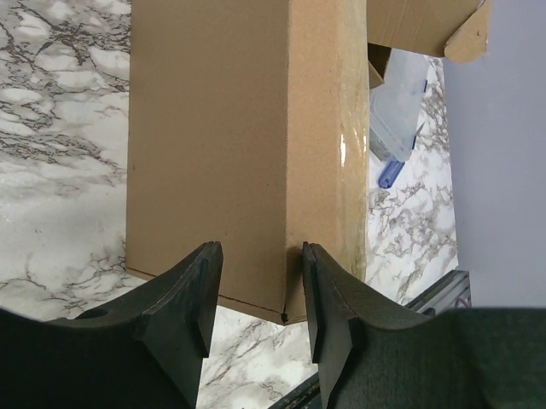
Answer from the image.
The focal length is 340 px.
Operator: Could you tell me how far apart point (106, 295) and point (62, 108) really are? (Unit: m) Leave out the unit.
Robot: 0.146
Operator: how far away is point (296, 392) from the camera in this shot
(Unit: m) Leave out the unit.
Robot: 0.409
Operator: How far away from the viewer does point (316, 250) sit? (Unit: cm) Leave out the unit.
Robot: 13.0
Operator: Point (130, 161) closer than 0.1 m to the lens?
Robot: nope
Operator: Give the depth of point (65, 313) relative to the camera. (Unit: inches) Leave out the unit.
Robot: 9.6
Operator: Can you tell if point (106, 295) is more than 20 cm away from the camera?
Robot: yep
